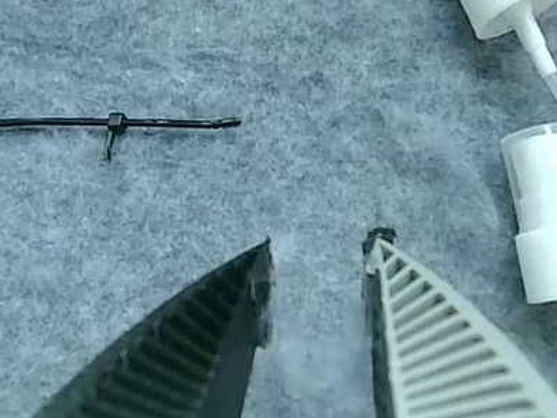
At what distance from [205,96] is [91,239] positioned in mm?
50

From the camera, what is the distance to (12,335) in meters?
0.177

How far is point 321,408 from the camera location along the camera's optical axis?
0.165 m

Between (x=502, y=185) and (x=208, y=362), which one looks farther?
(x=502, y=185)

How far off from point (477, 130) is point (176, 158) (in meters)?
0.081

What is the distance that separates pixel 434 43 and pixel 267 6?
0.155 ft

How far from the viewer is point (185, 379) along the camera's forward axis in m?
0.097

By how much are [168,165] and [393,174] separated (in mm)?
61

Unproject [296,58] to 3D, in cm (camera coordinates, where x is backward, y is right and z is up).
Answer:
(-17.4, 0.5, 4.2)

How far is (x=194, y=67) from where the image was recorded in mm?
177

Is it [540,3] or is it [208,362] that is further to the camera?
[540,3]

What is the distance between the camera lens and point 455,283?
0.538 ft

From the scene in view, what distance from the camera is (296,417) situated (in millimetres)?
166

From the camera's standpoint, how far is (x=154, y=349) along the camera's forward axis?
101 mm

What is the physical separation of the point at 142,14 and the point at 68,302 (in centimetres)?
8.3

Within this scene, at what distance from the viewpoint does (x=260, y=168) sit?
172mm

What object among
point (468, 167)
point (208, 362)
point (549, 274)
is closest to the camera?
point (208, 362)

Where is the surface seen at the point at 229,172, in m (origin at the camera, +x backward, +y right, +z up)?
(-0.173, -0.013, 0.010)

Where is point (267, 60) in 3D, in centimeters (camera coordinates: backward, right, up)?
(-17.5, -0.3, 4.1)

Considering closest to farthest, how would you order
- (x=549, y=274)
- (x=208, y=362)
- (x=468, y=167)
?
(x=208, y=362) < (x=549, y=274) < (x=468, y=167)

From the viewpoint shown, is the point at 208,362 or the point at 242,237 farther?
the point at 242,237

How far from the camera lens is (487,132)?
6.54 inches

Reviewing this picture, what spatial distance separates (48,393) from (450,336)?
11.7 cm
